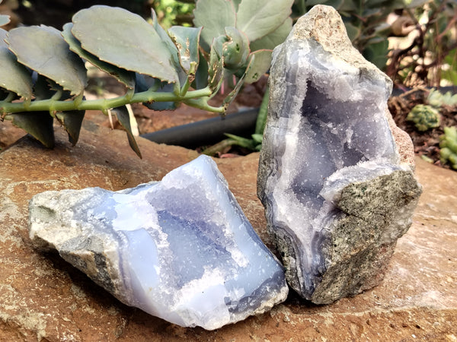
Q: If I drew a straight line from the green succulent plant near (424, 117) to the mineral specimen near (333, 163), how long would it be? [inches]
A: It comes to 11.5in.
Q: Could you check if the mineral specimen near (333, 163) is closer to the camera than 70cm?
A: yep
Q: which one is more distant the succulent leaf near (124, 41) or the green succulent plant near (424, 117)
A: The green succulent plant is deeper.
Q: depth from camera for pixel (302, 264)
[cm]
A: It's 30.6cm away.
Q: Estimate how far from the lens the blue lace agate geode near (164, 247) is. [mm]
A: 288mm.
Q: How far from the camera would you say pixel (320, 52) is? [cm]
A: 30.3cm.
